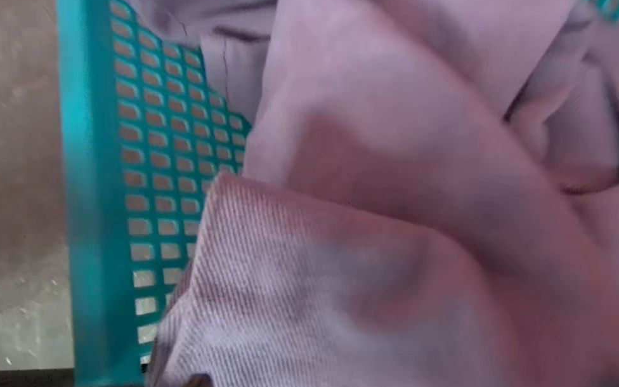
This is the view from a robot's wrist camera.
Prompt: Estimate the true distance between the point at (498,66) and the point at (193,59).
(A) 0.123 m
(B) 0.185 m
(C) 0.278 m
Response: B

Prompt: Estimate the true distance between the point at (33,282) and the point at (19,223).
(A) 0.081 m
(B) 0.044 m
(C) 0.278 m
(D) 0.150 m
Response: B

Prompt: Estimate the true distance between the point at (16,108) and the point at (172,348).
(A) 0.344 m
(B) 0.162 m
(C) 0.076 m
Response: A

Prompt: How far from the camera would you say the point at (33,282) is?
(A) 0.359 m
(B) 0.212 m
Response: A

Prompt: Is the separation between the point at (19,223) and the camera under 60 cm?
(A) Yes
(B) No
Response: A

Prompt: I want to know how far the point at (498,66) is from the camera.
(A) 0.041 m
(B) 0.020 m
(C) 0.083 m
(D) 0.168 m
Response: D

